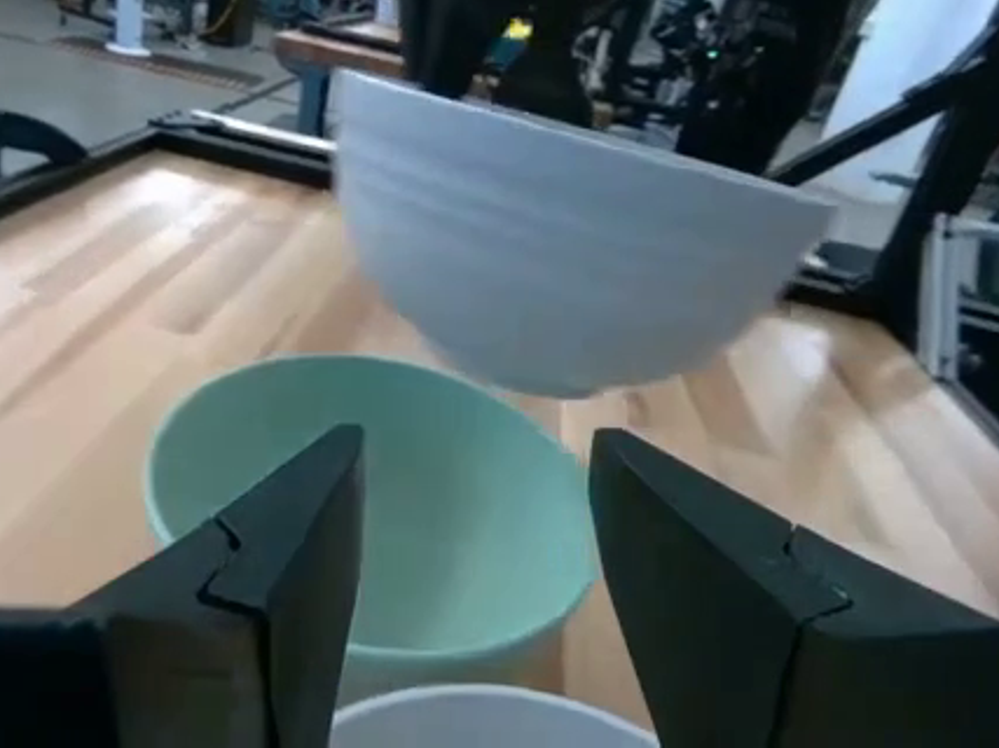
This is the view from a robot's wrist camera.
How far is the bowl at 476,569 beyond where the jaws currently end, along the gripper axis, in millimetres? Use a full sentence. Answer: Moving straight along its axis, the tool tip reaches the level of the bowl at 476,569 after 142 mm.
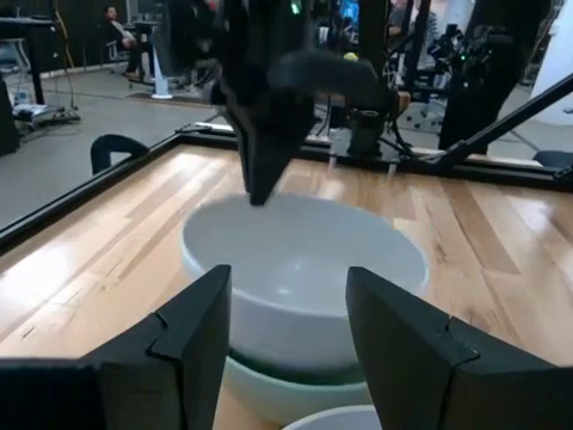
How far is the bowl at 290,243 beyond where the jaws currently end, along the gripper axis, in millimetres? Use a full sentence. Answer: Moving straight along its axis, the tool tip reaches the level of the bowl at 290,243 after 172 mm.
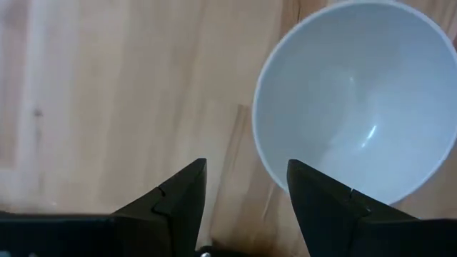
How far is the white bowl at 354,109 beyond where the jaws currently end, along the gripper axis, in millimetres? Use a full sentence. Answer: Moving straight along its axis, the tool tip reaches the level of the white bowl at 354,109 after 109 mm.
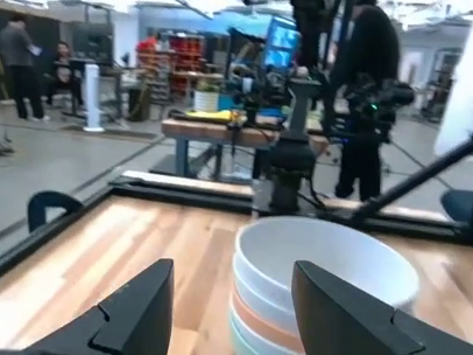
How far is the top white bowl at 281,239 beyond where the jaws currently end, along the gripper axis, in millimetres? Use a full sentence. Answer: Moving straight along its axis, the tool tip reaches the level of the top white bowl at 281,239 after 248 mm.
